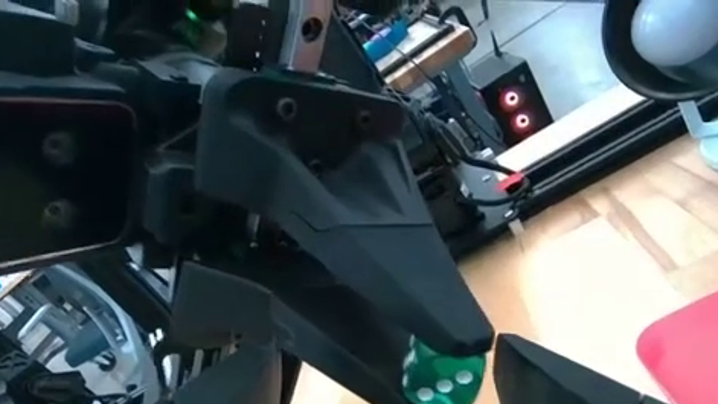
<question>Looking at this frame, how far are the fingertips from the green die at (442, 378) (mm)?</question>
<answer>14</answer>
